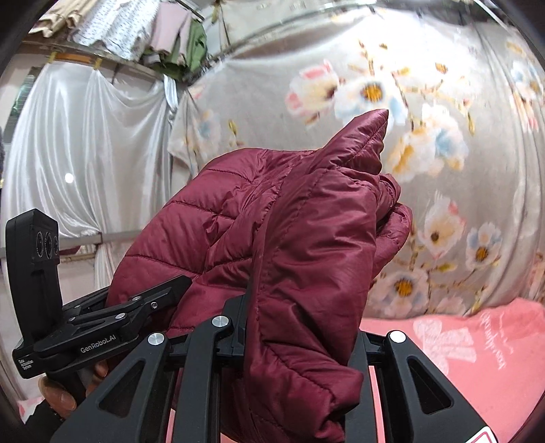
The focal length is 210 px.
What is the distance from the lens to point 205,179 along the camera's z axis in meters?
0.20

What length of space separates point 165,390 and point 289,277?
0.218 feet

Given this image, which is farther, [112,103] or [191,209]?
[112,103]

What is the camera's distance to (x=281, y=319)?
7.4cm

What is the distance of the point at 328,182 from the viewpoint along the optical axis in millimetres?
98

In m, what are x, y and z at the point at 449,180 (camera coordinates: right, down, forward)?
(0.501, -0.135, 0.433)

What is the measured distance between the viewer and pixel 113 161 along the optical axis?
0.58 meters

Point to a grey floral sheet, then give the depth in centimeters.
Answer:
(425, 136), 43.9 centimeters

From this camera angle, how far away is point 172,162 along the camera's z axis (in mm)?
775

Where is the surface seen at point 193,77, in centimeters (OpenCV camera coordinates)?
(-37.4, -70.3, 74.9)

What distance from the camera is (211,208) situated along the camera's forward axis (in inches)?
7.34

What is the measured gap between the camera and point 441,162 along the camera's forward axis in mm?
434

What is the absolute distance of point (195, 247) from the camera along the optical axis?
173 mm

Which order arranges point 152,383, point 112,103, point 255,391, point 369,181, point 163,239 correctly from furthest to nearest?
point 112,103 > point 163,239 > point 369,181 > point 255,391 > point 152,383

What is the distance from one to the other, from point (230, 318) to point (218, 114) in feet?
2.58

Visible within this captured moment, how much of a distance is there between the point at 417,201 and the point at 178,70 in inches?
45.41

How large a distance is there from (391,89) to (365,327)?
757mm

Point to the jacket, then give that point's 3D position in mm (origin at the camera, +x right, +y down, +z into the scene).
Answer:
(306,245), at (14, 8, 87)

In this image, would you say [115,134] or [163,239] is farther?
[115,134]
